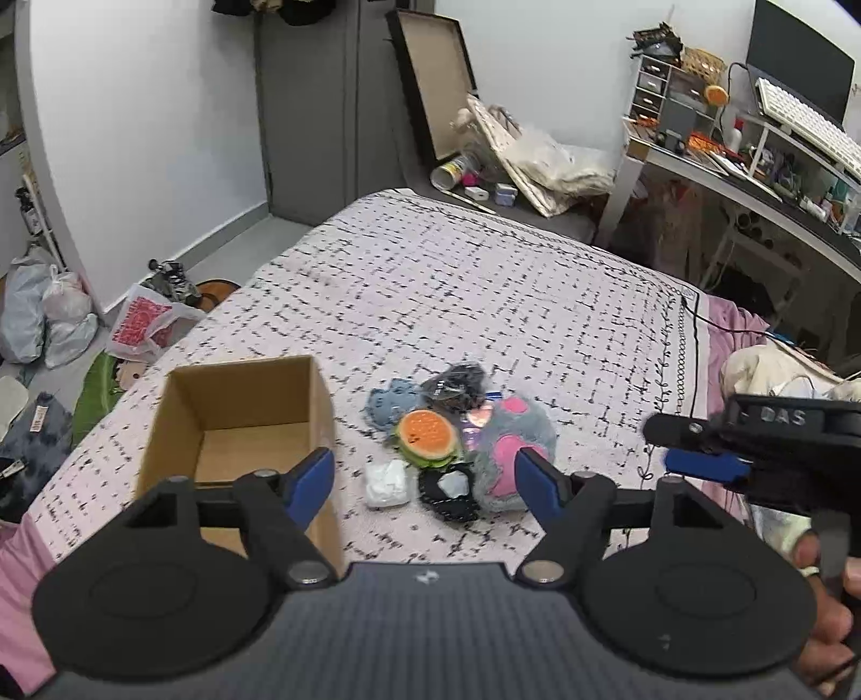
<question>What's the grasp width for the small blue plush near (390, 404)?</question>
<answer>I'd put it at 0.064m.</answer>
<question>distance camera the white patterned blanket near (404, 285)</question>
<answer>It's about 0.570m away.</answer>
